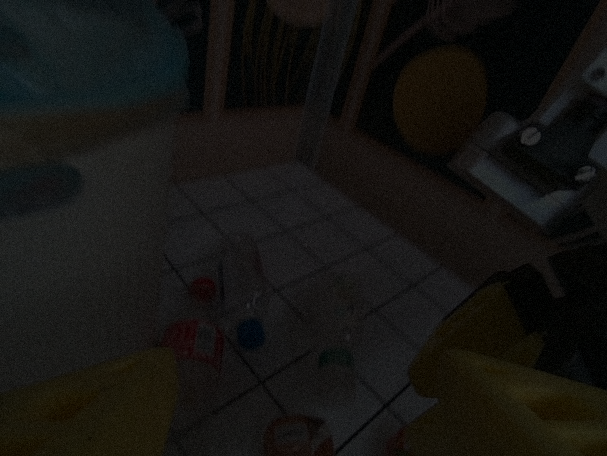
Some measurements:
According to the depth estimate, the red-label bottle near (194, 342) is 35.4 centimetres from the camera.
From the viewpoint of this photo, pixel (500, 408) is 6.6 centimetres away.
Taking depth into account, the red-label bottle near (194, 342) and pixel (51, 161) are 23.1 centimetres apart.
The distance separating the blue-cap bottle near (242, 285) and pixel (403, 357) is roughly 22.3 centimetres.
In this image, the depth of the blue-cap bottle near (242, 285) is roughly 44.4 centimetres.
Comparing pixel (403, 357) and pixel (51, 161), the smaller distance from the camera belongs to pixel (51, 161).
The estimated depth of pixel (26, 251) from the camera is 18.9 centimetres.
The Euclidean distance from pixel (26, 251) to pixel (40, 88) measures 23.0 centimetres.
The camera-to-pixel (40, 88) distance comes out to 34.1 centimetres.
